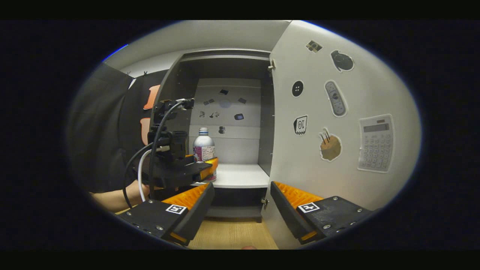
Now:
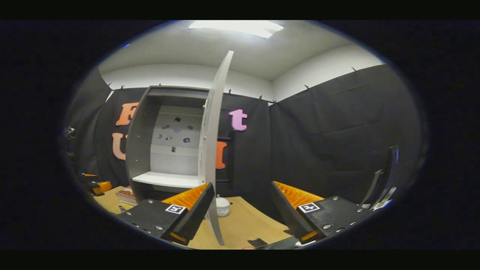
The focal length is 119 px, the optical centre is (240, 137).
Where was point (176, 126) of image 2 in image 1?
[223, 100]
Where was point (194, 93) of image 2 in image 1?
[245, 54]
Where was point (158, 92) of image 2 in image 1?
[195, 57]
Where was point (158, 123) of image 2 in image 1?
[198, 99]
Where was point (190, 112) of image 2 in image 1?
[240, 83]
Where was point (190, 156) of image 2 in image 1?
[246, 139]
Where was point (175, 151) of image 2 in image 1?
[224, 132]
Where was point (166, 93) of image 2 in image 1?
[207, 57]
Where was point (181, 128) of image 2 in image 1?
[230, 102]
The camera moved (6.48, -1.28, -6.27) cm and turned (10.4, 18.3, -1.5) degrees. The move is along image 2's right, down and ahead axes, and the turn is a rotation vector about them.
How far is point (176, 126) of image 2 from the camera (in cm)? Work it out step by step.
In image 1: (223, 100)
Lens distortion: too large to triangulate
Depth ~ 29.1 cm
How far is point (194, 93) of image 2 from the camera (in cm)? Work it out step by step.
In image 1: (245, 54)
Lens distortion: too large to triangulate
Depth ~ 23.2 cm
